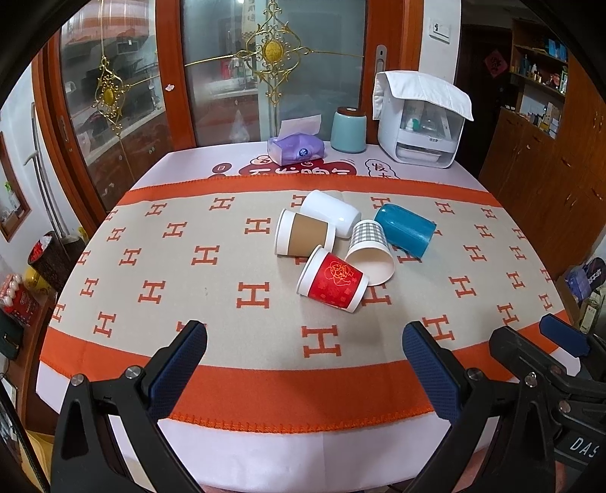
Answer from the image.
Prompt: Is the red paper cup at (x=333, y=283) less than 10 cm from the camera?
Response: No.

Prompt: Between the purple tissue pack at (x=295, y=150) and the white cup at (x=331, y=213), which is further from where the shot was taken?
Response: The purple tissue pack.

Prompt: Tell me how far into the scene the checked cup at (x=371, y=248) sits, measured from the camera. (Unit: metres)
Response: Around 0.299 m.

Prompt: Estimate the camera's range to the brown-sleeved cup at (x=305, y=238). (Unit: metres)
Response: Around 0.337 m.

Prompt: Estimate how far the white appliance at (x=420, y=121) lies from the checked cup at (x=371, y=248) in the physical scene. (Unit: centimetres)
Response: Around 53.8 cm.

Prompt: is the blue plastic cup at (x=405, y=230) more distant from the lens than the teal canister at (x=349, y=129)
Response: No.

